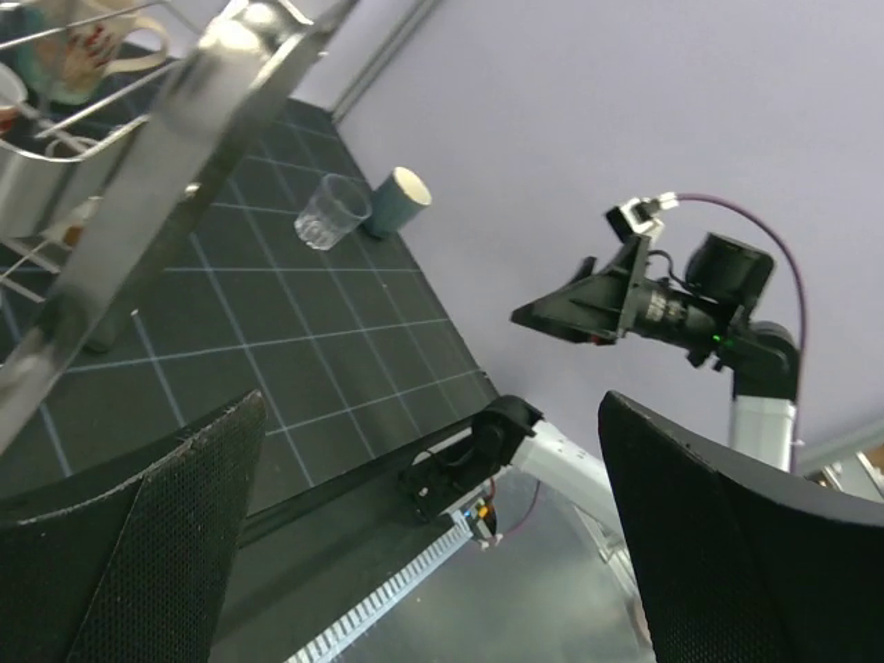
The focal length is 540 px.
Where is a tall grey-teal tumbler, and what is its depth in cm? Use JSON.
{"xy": [397, 200], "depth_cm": 91.7}
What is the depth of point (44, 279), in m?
0.50
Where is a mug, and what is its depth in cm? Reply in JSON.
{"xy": [93, 44], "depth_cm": 58.5}
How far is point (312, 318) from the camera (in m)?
0.74
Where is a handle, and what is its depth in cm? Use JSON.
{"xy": [133, 61], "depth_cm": 65.8}
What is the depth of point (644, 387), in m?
0.92
